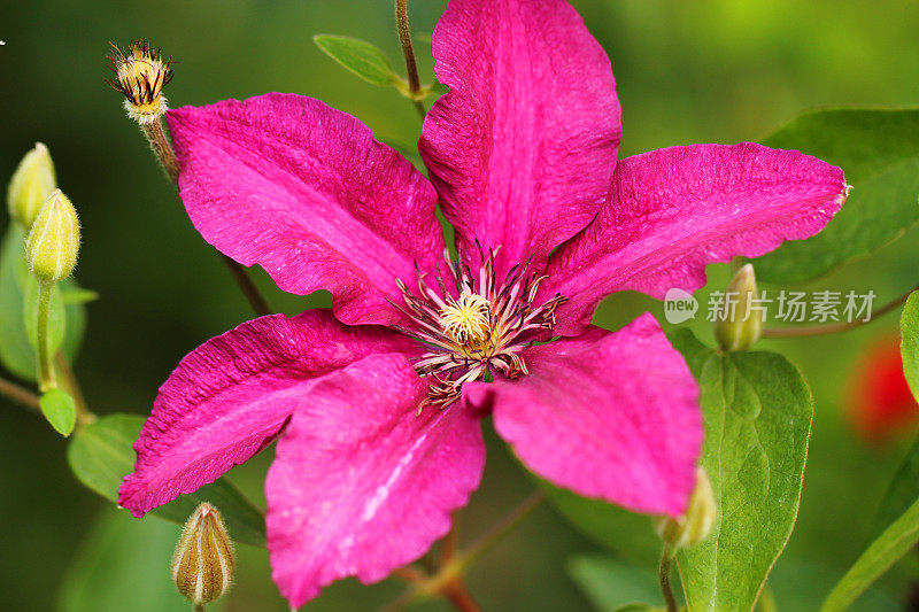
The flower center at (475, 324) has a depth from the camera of 12 in.
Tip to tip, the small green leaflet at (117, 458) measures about 2 in.
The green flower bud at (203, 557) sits 12 in from the camera.
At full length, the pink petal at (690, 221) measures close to 2 in.
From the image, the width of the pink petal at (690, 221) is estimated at 1 in.
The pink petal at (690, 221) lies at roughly 11 in from the camera.
